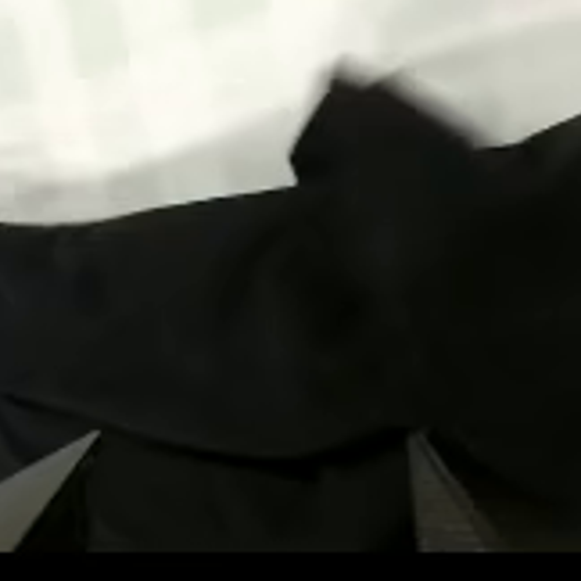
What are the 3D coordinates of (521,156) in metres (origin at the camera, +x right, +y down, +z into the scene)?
(0.064, -0.038, 0.234)

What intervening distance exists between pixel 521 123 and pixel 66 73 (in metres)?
0.216

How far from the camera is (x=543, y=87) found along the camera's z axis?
0.743 feet

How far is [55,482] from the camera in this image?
0.522ft

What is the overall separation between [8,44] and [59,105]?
0.045 meters

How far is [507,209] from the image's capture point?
23.7 cm

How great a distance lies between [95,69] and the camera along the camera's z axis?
351mm

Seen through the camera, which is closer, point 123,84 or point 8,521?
point 8,521

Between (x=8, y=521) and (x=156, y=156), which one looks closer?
(x=8, y=521)

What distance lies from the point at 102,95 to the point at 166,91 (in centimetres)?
4.3

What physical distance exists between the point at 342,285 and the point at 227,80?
9.1 cm

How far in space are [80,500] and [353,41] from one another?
0.165m

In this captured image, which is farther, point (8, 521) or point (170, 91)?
point (170, 91)

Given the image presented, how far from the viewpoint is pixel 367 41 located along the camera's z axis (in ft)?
0.847

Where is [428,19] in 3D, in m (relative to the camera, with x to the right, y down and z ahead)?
(0.040, -0.079, 0.243)

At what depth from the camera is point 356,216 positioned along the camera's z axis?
26.3cm

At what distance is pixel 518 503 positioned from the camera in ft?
0.501

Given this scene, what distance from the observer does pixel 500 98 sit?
0.772 ft

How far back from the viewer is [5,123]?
407 mm

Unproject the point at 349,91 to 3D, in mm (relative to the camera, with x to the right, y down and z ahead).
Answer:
(19, -64, 266)

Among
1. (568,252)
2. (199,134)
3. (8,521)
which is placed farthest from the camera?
(199,134)

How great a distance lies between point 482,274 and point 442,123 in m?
0.047

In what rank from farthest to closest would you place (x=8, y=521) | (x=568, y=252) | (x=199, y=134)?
(x=199, y=134) > (x=568, y=252) > (x=8, y=521)
